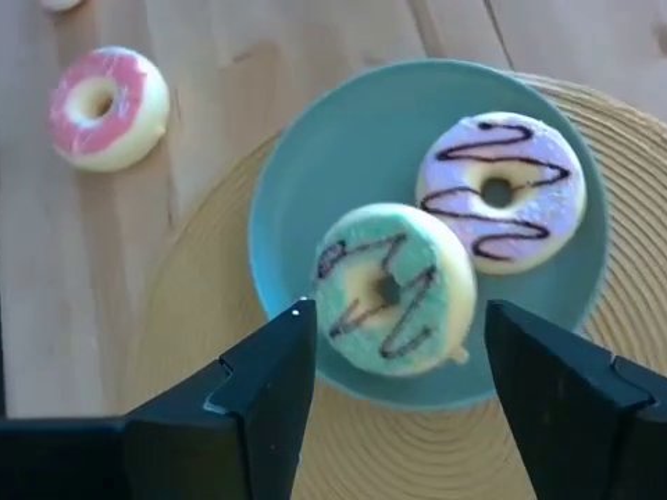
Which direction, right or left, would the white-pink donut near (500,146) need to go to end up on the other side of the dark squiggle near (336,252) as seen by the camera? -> Left.
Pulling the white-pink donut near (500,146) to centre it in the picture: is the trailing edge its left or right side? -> Right.
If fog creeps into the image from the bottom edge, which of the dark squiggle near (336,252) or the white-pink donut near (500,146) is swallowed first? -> The dark squiggle.
